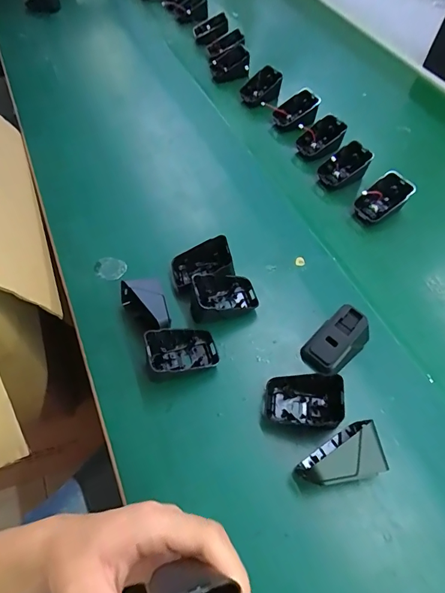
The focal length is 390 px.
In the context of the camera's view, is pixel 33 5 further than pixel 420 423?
Yes

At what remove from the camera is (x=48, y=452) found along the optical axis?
32.00 inches

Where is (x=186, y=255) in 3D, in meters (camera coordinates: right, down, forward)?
(-0.040, -0.046, 0.439)

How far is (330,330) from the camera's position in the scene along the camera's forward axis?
376mm

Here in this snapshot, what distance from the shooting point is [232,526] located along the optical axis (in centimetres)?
31.4

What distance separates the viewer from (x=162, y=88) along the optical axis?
67.1 cm

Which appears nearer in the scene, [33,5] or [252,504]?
[252,504]

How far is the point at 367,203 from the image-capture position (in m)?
0.507

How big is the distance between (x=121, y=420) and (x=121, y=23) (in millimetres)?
848

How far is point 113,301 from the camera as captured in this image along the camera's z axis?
440 mm

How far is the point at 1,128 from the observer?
52.3 centimetres

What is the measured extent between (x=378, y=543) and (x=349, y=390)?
12.2cm

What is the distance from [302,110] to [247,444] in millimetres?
506

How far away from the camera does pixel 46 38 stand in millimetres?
758

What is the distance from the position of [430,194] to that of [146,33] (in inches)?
28.68

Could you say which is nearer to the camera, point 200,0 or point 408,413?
point 408,413

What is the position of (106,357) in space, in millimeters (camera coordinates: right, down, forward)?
(-123, 65, 415)

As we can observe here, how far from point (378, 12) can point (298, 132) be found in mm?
719

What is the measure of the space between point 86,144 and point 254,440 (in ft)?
1.935

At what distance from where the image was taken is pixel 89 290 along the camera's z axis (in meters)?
0.455

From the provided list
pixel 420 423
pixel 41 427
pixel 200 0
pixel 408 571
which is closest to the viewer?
pixel 408 571

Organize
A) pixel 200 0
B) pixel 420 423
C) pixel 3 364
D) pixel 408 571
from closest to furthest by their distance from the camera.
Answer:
pixel 408 571 → pixel 420 423 → pixel 3 364 → pixel 200 0

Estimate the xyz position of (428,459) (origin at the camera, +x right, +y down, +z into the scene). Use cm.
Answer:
(18.3, 14.5, 34.8)
